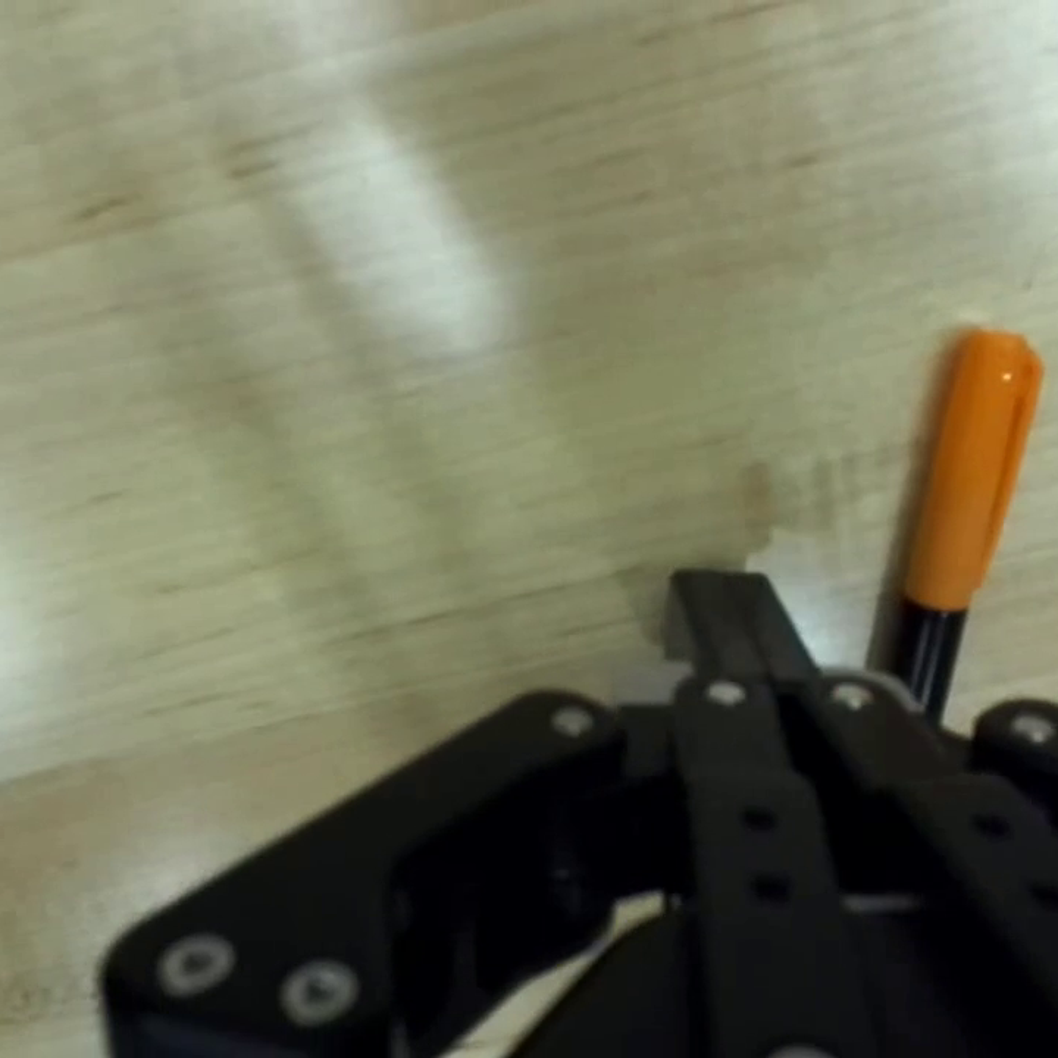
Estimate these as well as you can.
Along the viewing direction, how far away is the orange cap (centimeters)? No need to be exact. 15 cm
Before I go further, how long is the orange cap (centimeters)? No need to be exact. 4 cm
